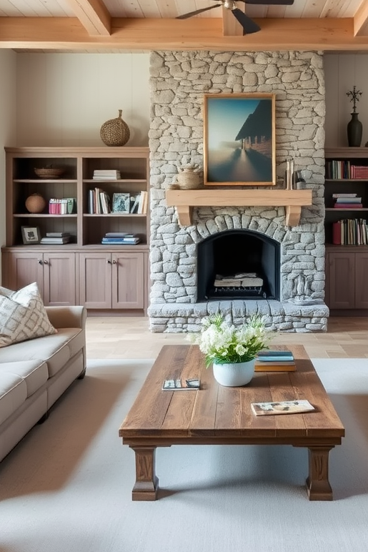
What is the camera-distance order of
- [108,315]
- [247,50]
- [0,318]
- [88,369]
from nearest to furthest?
1. [0,318]
2. [88,369]
3. [247,50]
4. [108,315]

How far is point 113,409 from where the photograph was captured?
14.7ft

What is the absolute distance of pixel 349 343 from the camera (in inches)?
245

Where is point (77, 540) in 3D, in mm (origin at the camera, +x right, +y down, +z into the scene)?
(-431, 1083, 2792)

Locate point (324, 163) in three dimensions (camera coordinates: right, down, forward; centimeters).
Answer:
(154, -124, 696)

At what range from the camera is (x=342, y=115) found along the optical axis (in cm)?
764

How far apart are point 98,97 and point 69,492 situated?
558 cm

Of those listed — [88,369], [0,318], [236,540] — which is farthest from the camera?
[88,369]

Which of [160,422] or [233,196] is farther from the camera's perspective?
[233,196]

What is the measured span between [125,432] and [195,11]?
9.16 feet

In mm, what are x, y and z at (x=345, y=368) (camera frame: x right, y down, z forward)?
(1326, 755, 5285)

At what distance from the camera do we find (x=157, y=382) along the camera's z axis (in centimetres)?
379

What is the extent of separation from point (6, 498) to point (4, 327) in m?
1.58

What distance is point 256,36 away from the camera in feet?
18.8

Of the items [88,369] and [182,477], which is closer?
[182,477]

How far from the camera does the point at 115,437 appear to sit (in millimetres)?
3995

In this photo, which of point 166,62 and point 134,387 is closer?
point 134,387

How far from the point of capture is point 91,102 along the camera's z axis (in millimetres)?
7840

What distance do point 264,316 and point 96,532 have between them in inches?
162

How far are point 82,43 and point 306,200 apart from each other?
2.70m

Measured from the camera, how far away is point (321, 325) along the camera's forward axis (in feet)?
22.3

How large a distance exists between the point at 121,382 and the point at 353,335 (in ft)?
8.75

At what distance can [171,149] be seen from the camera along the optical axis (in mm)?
7016
